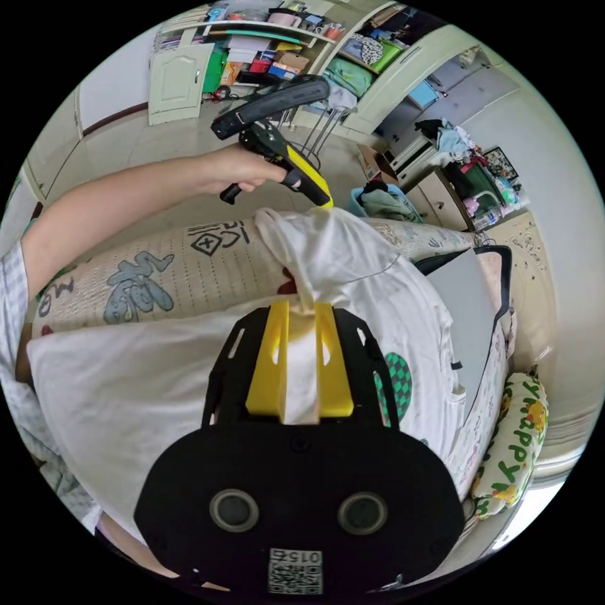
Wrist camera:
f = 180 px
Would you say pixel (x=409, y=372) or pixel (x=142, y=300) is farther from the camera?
pixel (x=409, y=372)
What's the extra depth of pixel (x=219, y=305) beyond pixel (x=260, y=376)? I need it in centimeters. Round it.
10 cm
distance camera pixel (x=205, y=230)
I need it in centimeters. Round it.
20 cm
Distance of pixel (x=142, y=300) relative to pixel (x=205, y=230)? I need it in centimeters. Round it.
12 cm
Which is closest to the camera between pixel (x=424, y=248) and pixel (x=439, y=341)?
pixel (x=439, y=341)
